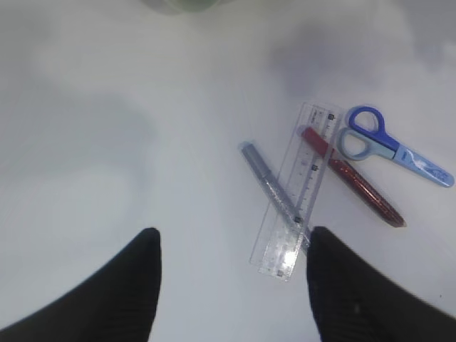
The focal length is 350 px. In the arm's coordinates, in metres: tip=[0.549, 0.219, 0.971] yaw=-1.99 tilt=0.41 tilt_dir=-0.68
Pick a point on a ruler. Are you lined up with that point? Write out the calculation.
Ruler: pixel (295, 188)
Where the gripper would land: (206, 200)
Offset right in the picture ≈ 0.082 m
Offset up in the picture ≈ 0.012 m
Picture right, in the arm's axes = (cos(yaw), sin(yaw)) = (cos(-1.99), sin(-1.99)) = (-0.407, -0.913)
Picture up, in the arm's axes = (-sin(yaw), cos(yaw)) = (0.913, -0.407)
Move = offset right * picture right + offset up * picture up = 0.082 * (-0.407, -0.913) + 0.012 * (0.913, -0.407) = (-0.022, -0.080) m
Target = tip + move = (0.549, 0.219) + (-0.022, -0.080) = (0.527, 0.139) m
Distance to move = sqrt((-0.022)^2 + (-0.080)^2) = 0.083 m
Lined up (within 0.02 m)? 0.083 >= 0.02, so no
